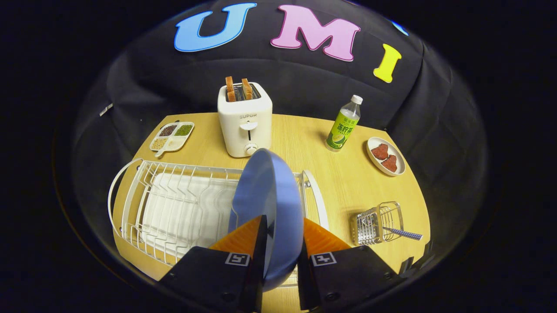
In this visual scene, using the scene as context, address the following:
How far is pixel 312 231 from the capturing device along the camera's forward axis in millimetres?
103

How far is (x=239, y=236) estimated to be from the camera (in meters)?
0.09

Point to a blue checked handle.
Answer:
(404, 234)

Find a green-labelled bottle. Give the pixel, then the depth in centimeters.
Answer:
(343,126), 36.4 centimeters

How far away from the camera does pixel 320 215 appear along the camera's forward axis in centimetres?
16.6

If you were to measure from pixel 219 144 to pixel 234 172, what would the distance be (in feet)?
0.59

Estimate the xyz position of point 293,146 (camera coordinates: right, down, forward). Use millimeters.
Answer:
(33, -54, 431)

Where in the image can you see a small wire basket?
[376,224]

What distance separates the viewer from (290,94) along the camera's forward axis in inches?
20.92

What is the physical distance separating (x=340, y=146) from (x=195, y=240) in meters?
0.48

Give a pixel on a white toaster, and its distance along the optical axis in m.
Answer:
(245,119), 0.272 m

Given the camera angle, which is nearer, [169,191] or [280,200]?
[280,200]

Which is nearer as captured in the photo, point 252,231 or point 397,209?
point 252,231

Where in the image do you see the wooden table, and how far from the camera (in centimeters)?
[304,143], 44.6 centimeters

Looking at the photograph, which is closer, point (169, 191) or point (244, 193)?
point (244, 193)

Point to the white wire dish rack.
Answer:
[173, 204]

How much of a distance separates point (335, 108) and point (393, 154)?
36.4 cm

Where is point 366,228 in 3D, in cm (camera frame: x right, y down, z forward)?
(19.4, 17.6, 25.4)

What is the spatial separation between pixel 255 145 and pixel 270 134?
5.1cm

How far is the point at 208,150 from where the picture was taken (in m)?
0.38

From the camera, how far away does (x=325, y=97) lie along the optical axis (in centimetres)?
55.0

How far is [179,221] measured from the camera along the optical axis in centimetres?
21.9

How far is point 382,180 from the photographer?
390mm
